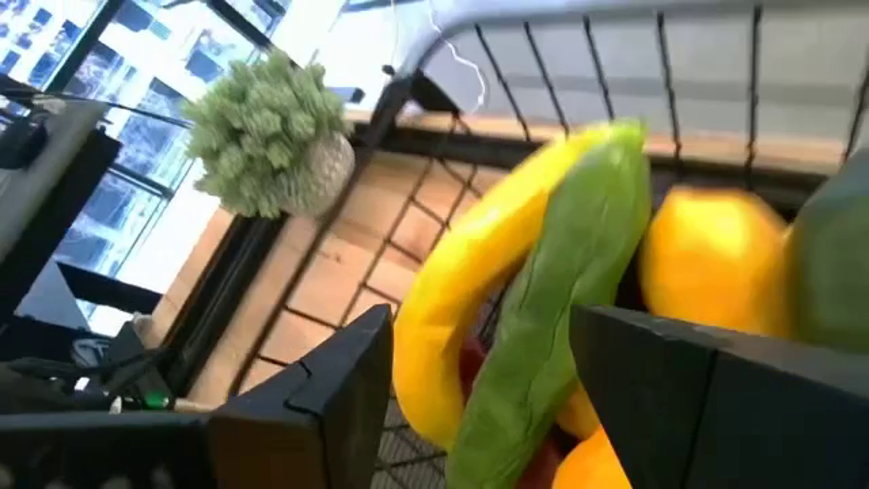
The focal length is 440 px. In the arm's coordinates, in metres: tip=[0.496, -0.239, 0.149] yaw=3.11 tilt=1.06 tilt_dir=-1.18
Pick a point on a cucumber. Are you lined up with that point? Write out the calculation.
Cucumber: at (557, 294)
Going straight down, the gripper lands at: (647, 417)
Error right in the image ≈ 0.002 m
Error up in the image ≈ 0.025 m
Image right, in the arm's axes = (cos(yaw), sin(yaw)) = (cos(3.11), sin(3.11)) = (-1.000, 0.032)
Image up, in the arm's axes = (-sin(yaw), cos(yaw)) = (-0.032, -1.000)
Move = error right × image right + error up × image up = 0.002 × (-1.000, 0.032) + 0.025 × (-0.032, -1.000) = (-0.003, -0.025) m
Goal = tip + move = (0.496, -0.239) + (-0.003, -0.025) = (0.493, -0.264) m
Distance to move = √((-0.003)² + (-0.025)²) = 0.025 m
Lined up (within 0.02 m)? 0.025 ≥ 0.02, so no
